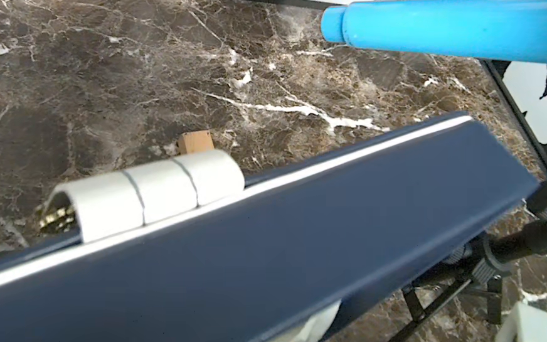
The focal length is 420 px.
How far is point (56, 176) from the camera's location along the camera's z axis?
29.0cm

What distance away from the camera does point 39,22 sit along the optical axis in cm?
32.3

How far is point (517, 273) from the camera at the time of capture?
464mm

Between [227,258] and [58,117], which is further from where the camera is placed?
[58,117]

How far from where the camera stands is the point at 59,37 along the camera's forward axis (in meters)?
0.327

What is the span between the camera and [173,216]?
0.305 ft

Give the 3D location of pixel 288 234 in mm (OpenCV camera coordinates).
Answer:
(3, 13, 102)

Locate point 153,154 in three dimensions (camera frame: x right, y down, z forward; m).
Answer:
(-0.097, -0.013, 0.331)

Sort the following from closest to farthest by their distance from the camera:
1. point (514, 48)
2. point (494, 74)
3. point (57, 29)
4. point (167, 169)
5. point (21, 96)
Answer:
1. point (167, 169)
2. point (514, 48)
3. point (21, 96)
4. point (57, 29)
5. point (494, 74)

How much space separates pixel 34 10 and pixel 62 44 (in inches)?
1.54

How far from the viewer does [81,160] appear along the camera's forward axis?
11.88 inches

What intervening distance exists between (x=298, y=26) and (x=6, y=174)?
325 mm

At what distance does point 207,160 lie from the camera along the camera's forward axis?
10.2 centimetres

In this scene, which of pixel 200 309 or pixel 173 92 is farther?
pixel 173 92

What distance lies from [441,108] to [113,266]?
0.501 meters

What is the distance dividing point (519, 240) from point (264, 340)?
0.260 meters

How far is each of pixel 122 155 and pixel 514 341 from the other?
254 mm

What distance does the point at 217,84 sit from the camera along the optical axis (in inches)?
15.17

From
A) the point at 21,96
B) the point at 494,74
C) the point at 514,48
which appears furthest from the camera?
the point at 494,74

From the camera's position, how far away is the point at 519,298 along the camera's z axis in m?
0.450

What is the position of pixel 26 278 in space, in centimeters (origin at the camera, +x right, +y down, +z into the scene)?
(-4.5, 1.8, 7.6)

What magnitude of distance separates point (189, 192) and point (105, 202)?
0.019 meters

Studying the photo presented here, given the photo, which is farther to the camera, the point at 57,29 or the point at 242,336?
the point at 57,29
